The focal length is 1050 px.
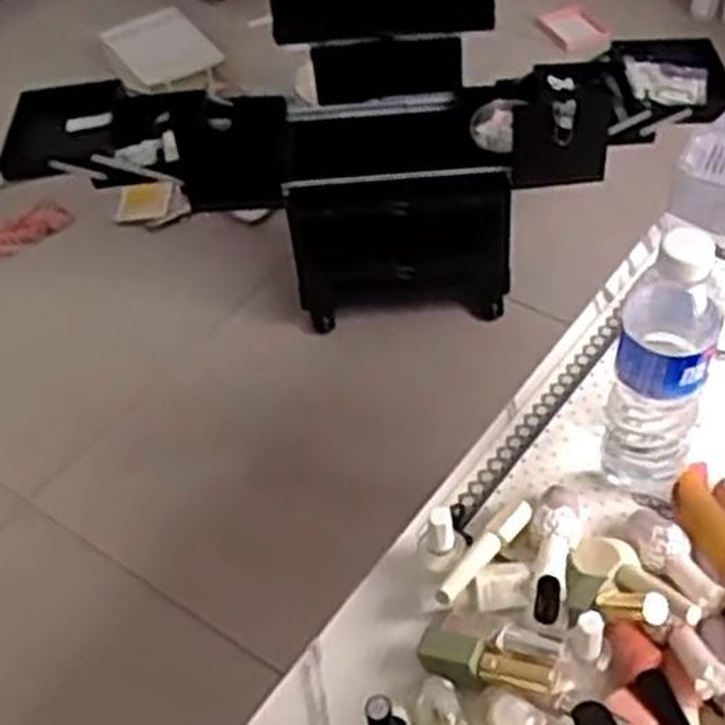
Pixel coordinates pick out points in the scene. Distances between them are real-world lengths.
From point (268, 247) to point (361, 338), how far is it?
280mm

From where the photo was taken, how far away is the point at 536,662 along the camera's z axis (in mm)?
634

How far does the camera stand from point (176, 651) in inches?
57.04

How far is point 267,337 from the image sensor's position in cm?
189.4

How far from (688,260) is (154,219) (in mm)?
1598

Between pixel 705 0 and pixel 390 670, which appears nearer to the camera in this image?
pixel 390 670

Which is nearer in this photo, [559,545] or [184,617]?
[559,545]

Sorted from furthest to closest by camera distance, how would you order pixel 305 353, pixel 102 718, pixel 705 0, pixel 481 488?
pixel 705 0 → pixel 305 353 → pixel 102 718 → pixel 481 488

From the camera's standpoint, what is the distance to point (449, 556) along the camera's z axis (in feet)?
2.295

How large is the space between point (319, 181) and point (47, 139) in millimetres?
423

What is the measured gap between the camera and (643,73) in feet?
5.447

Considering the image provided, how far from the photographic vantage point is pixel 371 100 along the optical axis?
175.6 centimetres

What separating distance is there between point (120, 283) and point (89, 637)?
77.6 centimetres

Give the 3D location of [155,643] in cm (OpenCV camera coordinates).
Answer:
(-27.6, 37.6, 145.0)

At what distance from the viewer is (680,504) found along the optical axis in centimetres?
71.5

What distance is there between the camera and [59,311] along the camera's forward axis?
1984 mm

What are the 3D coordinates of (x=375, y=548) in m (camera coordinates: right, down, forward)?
(0.027, 0.374, 2.135)

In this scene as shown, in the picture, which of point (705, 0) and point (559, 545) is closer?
point (559, 545)

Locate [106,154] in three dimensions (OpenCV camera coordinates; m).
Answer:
(-0.389, -0.317, 1.608)

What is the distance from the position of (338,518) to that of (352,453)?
0.146 m

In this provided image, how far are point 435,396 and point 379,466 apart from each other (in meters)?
0.195

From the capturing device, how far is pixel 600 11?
2.526m

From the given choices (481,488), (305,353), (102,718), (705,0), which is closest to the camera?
(481,488)
